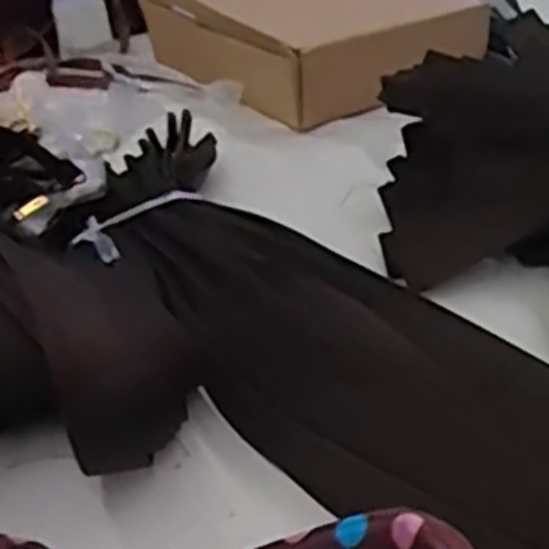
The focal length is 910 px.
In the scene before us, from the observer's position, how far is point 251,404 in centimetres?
56.7

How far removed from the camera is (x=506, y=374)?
1.800 ft

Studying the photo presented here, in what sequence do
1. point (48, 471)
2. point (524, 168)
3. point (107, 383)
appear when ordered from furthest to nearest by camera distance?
point (524, 168) → point (48, 471) → point (107, 383)

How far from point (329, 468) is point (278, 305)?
127mm

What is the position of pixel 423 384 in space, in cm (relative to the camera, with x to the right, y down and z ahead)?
(9.3, 6.8, 55.7)

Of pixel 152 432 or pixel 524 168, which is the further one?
pixel 524 168

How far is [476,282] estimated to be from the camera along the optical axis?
27.03 inches

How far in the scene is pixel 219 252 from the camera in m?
0.678

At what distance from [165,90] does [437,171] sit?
0.459 metres

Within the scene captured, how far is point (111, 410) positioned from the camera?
51.6cm

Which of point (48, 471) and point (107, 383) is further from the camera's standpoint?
point (48, 471)

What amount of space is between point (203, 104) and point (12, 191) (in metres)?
0.349

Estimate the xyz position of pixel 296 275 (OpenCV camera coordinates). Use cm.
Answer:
(1.6, 0.1, 65.5)

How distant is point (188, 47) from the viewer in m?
1.126

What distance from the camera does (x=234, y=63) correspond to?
1.117 meters

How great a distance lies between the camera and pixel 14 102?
2.445 ft

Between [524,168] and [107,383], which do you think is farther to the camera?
[524,168]

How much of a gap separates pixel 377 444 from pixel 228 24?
0.650 m

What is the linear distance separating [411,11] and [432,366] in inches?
27.00

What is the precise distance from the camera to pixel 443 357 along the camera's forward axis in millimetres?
567

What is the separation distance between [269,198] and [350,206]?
0.262 feet

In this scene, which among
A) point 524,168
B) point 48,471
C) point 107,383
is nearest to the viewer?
point 107,383

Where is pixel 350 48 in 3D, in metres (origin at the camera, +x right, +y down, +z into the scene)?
(0.076, -0.220, 0.919)
